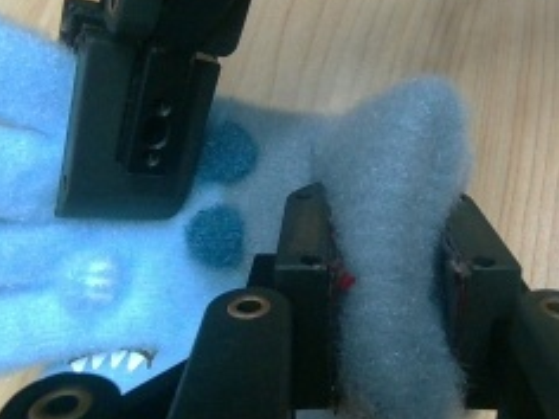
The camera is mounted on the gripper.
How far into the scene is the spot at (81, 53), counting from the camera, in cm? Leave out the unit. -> 9
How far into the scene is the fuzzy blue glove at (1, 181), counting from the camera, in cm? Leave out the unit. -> 11
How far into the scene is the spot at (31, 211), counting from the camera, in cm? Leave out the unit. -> 11
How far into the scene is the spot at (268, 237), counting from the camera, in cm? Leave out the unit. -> 10
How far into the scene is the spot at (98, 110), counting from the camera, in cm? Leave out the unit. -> 10
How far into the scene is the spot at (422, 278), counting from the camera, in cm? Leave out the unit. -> 8
